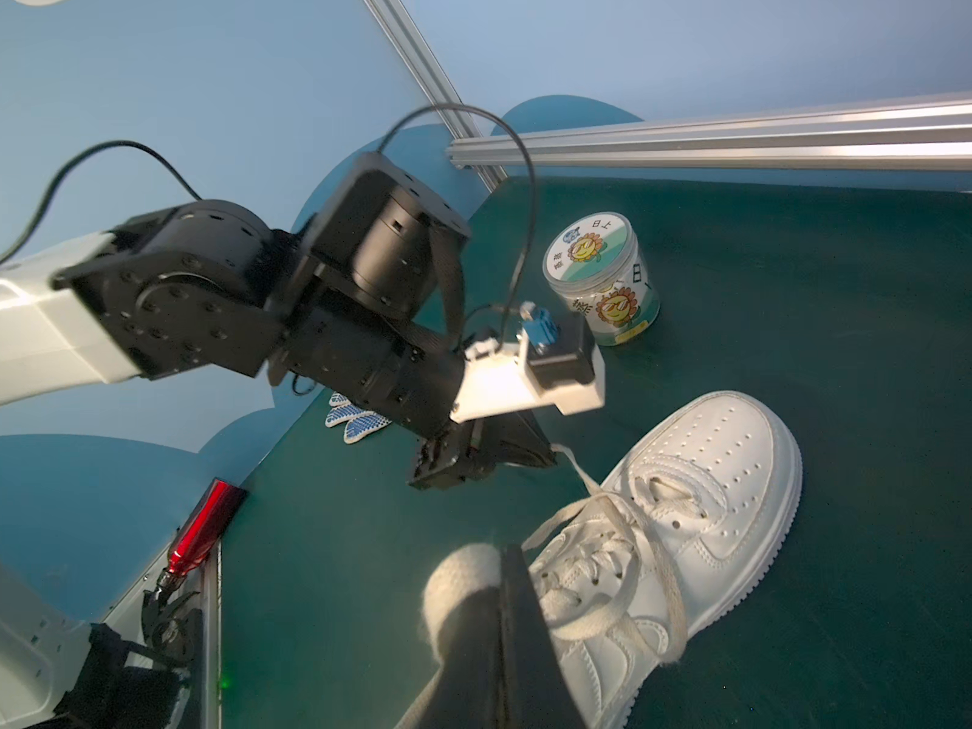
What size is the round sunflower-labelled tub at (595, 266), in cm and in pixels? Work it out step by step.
Real size ≈ 11.2 cm
Edges: (572, 224), (636, 335)
Apparent size = √((636 − 572)² + (335 − 224)²) = 128 px
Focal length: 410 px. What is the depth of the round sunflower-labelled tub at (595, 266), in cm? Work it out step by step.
Depth = focal length × real size / apparent size = 410 × 11.2 / 128 = 35.9 cm
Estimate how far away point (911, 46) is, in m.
0.27
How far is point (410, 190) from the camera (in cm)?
19.4
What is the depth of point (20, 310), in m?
0.17
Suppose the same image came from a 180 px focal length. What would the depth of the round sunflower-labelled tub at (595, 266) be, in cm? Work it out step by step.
Depth = focal length × real size / apparent size = 180 × 11.2 / 128 = 15.7 cm
